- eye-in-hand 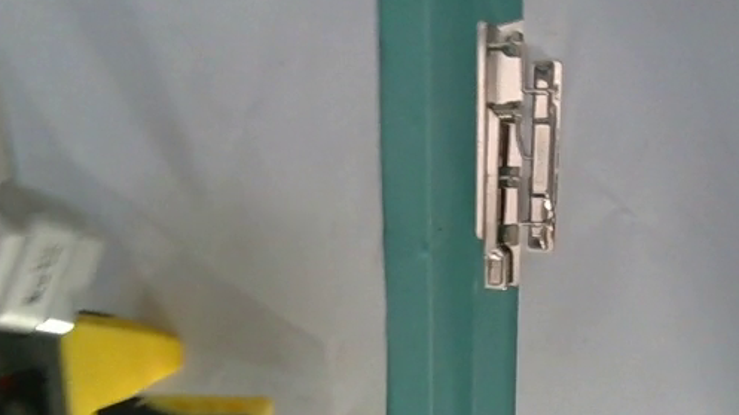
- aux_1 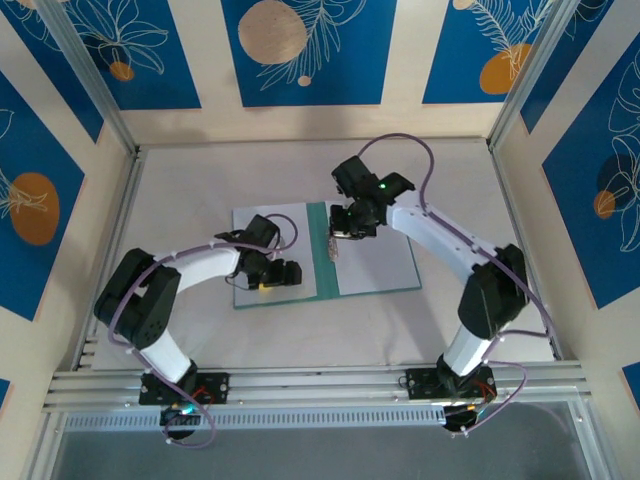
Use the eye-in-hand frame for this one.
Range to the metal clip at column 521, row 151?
I'd estimate 8.9 inches.
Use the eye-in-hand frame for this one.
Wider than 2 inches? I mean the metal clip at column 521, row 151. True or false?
False
